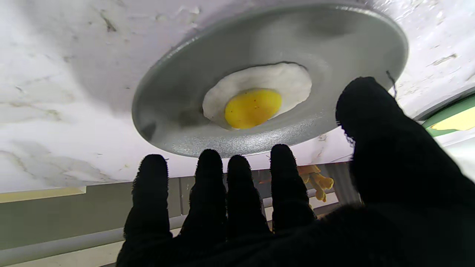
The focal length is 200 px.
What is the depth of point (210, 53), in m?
0.107
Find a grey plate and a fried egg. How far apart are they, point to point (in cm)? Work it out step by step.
Grey plate: pixel (342, 40), depth ≈ 11.4 cm
Fried egg: pixel (261, 91), depth ≈ 13.7 cm
Offset in the image plane ≈ 4.9 cm
Depth offset = 13.7 - 11.4 = 2.3 cm
Distance = √(offset in the image plane² + depth offset²) = √(4.9² + 2.3²) = 5.4 cm
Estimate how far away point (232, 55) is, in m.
0.110
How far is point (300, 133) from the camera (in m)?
0.220
